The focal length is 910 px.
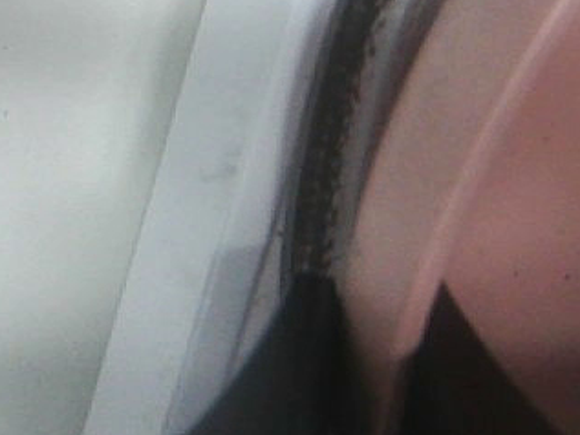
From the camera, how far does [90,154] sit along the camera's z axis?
6.79 inches

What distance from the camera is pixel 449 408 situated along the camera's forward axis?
0.087 meters

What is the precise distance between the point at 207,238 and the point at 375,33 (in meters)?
0.040

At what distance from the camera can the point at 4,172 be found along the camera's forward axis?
0.549ft

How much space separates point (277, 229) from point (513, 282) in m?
0.035

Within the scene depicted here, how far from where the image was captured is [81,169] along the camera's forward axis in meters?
0.173

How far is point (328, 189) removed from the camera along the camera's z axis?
0.129 meters

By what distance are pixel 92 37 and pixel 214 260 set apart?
0.052m

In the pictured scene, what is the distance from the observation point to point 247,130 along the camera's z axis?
13.2cm

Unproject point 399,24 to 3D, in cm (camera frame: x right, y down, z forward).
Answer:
(1.5, -2.6, 12.2)

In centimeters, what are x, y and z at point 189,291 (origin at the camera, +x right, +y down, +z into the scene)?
(-1.5, 1.1, 14.3)

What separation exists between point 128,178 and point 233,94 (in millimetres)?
47

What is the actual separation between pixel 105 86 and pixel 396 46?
0.066 m

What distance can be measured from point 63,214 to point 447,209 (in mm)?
102

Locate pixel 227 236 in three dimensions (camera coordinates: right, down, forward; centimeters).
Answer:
(-0.9, 0.3, 13.6)

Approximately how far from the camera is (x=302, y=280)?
0.116 meters

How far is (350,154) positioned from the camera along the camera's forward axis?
127mm

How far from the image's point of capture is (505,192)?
0.418 feet
